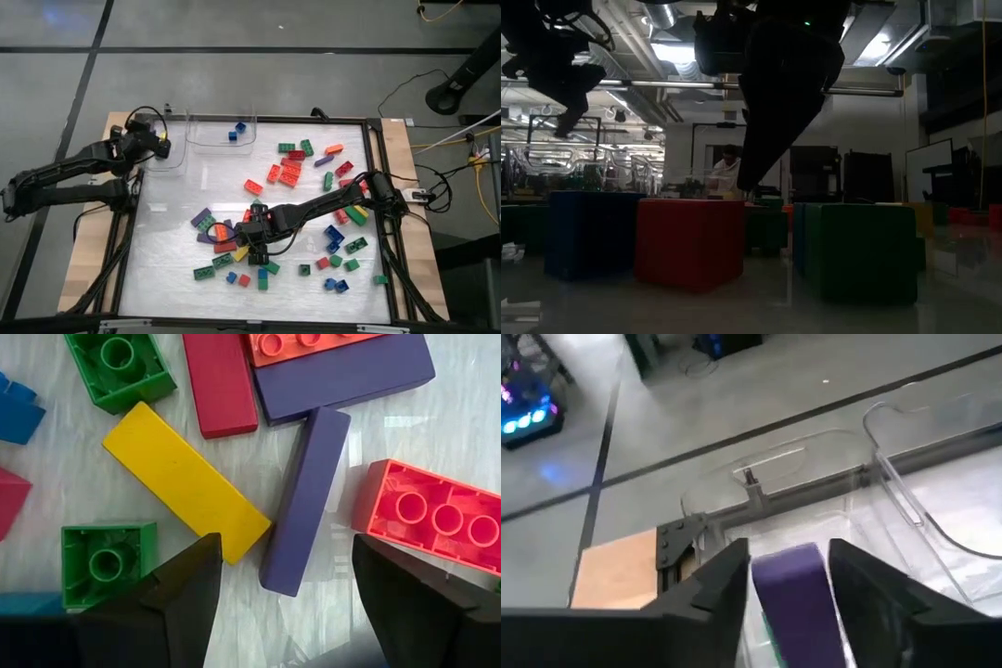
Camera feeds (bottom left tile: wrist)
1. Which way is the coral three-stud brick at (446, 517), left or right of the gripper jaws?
My answer: right.
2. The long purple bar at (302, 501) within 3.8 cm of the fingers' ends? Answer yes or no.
yes
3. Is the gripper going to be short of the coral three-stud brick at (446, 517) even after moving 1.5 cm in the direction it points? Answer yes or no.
yes
